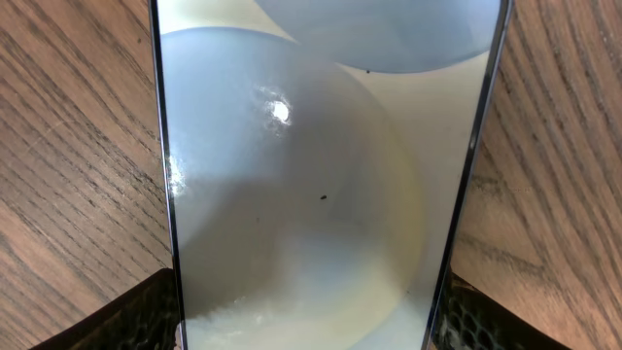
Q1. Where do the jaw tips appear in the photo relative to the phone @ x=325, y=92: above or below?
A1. below

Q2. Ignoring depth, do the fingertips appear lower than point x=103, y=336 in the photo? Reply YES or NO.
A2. NO

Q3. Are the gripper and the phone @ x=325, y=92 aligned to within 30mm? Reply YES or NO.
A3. NO

